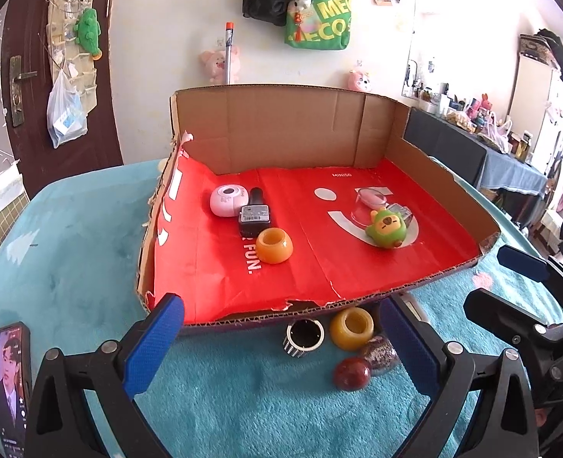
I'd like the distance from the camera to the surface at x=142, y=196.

30.3 cm

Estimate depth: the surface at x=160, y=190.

19.6 cm

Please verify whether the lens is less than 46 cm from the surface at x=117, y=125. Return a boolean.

false

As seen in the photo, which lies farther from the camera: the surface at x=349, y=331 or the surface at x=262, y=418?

the surface at x=349, y=331

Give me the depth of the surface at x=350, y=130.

35.8 cm

